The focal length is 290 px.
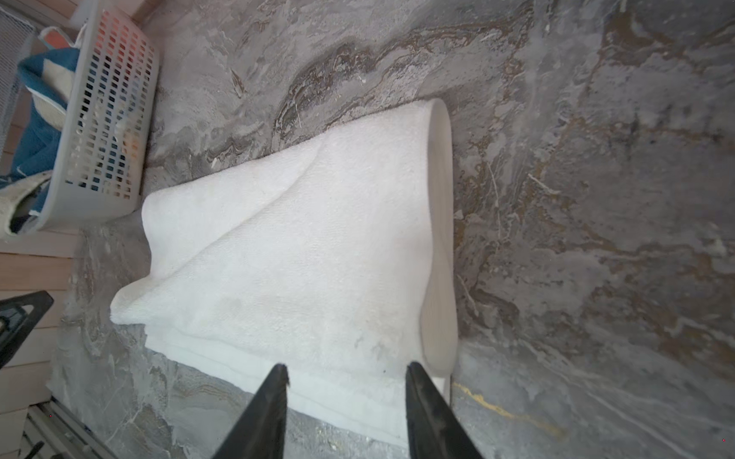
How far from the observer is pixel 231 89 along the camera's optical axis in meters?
0.33

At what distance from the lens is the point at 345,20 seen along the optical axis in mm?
251

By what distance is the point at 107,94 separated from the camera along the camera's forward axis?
37.6 cm

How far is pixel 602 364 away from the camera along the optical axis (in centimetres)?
14.0

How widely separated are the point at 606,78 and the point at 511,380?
0.15 meters

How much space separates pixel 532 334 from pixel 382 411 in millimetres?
99

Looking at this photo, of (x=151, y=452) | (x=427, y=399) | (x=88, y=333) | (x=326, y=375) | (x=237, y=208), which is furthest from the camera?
(x=88, y=333)

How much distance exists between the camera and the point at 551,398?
0.482ft

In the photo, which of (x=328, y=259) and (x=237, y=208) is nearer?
(x=328, y=259)

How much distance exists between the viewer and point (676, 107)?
139 millimetres

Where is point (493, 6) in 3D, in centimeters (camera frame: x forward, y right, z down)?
(18.6, 8.1, -13.5)

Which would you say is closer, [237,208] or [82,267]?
[237,208]

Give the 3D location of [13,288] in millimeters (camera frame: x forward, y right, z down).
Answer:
(522, -704, 110)

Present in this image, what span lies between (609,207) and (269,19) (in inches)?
14.04

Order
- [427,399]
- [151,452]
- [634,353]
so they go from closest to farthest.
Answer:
[427,399]
[634,353]
[151,452]

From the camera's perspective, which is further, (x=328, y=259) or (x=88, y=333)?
(x=88, y=333)

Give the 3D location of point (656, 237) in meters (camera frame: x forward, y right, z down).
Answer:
(0.137, 0.126, 0.003)

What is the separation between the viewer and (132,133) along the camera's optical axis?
0.41 meters

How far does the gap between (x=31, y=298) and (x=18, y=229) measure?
0.530 feet

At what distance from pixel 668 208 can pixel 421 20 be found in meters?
0.18

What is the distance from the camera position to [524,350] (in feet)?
0.51

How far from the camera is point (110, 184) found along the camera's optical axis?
0.38 metres

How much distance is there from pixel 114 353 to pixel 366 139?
0.46 m
